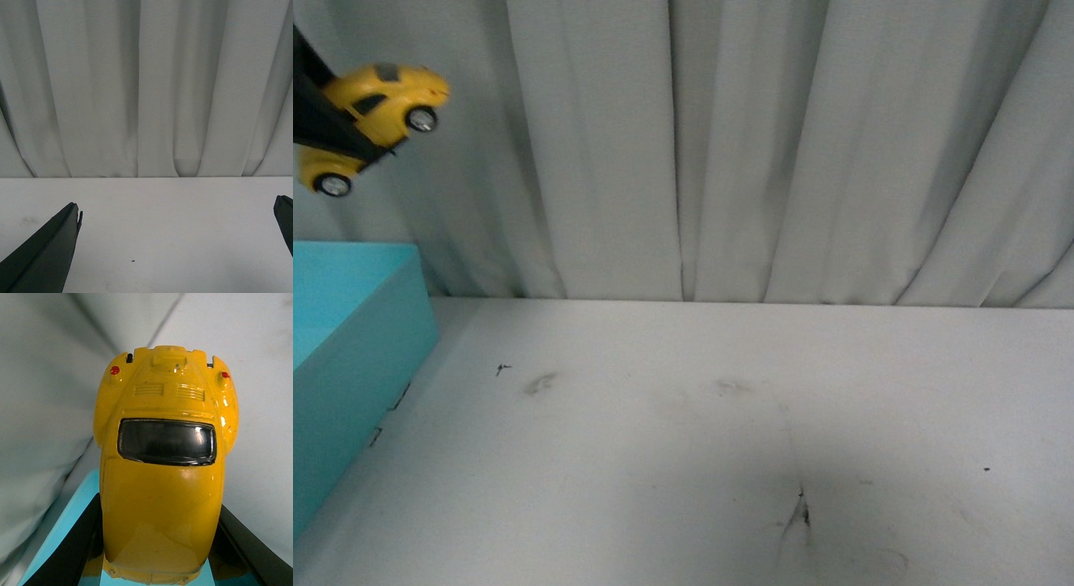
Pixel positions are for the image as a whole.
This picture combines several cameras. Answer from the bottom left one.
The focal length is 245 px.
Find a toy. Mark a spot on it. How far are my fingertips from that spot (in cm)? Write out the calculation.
Where the fingertips would meet: pixel (147, 494), depth: about 10.2 cm
Toy: pixel (166, 476), depth: about 6.6 cm
Ahead = object depth - fingertip depth = 6.6 - 10.2 = -3.6 cm
Right of the fingertips: about 0.2 cm
Down from the fingertips: about -1.2 cm
Total distance = sqrt(ahead^2 + right^2 + down^2) = sqrt((-3.6)^2 + 0.2^2 + (-1.2)^2) = 3.8 cm
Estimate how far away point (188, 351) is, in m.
0.07
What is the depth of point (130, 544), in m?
0.07
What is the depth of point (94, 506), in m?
0.08
